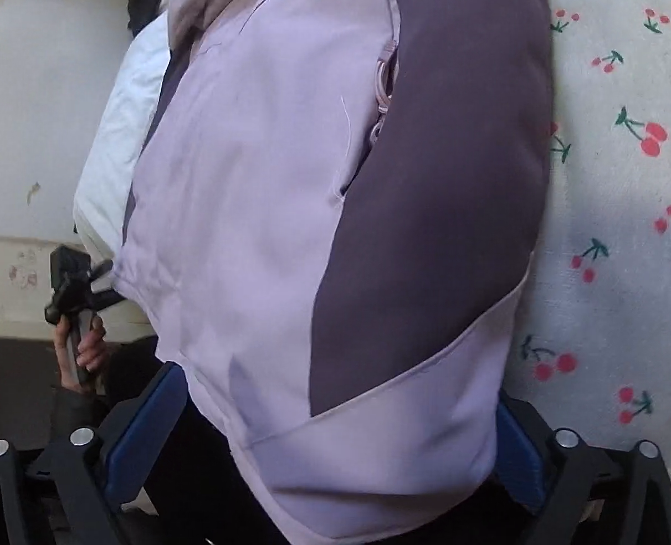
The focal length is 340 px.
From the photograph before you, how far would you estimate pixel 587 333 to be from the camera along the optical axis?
9.8 cm

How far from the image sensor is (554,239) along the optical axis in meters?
0.11

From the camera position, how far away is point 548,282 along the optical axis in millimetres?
111

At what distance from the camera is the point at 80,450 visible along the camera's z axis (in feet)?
0.19

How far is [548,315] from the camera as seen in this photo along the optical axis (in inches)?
4.32

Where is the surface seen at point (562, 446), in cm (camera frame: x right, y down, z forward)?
(5.8, 4.4, 6.4)

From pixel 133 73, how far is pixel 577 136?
74.3 centimetres

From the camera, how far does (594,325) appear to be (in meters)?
0.10

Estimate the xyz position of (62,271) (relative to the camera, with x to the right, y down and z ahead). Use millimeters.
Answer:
(-395, -1, 380)

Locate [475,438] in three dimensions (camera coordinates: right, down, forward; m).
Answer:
(0.042, 0.049, 0.087)

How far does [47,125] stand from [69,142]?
10.2 centimetres

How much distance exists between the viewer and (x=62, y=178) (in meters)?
0.77

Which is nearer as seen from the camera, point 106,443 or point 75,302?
point 106,443

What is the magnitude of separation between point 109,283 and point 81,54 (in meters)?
0.88

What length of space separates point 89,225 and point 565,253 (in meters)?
0.80

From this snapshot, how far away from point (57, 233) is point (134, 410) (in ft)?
3.54

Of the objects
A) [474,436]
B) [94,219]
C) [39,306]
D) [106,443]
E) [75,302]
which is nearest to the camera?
[106,443]

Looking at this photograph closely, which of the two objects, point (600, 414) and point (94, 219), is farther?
point (94, 219)

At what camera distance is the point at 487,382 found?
0.299 ft

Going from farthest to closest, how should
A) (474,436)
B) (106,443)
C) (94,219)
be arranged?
(94,219) → (474,436) → (106,443)

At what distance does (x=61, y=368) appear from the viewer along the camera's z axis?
0.37 metres

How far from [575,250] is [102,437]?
0.538 feet

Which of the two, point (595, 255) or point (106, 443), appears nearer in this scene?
point (106, 443)
